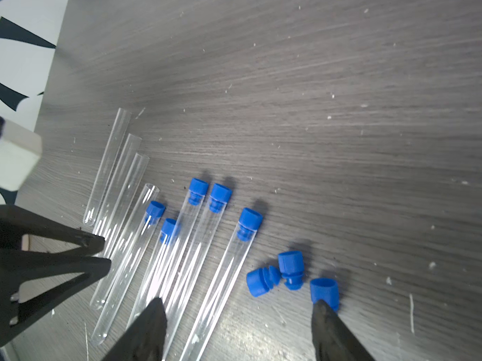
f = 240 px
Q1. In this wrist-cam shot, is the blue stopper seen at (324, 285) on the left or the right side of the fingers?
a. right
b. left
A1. a.

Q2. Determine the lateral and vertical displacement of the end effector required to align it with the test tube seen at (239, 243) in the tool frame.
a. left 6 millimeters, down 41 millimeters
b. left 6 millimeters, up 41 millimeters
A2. a.

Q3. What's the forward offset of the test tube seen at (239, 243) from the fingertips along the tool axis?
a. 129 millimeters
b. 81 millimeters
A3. b.

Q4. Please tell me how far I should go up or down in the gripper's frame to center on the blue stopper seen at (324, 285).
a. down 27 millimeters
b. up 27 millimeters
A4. a.

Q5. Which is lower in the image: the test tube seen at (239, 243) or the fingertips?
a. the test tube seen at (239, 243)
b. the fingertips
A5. b.

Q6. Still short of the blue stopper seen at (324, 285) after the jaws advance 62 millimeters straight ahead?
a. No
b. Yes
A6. a.

